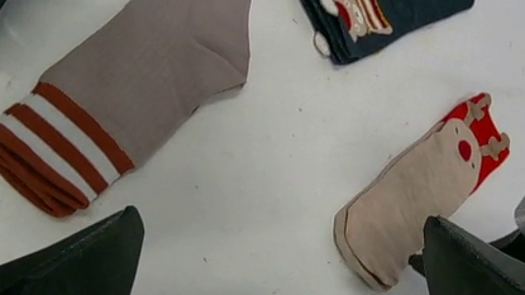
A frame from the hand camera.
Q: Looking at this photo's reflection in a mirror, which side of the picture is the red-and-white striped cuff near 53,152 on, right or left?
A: Right
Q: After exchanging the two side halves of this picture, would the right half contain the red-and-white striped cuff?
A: Yes
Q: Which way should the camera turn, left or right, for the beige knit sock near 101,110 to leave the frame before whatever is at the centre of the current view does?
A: Right
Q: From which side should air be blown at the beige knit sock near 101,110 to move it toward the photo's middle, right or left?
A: Left
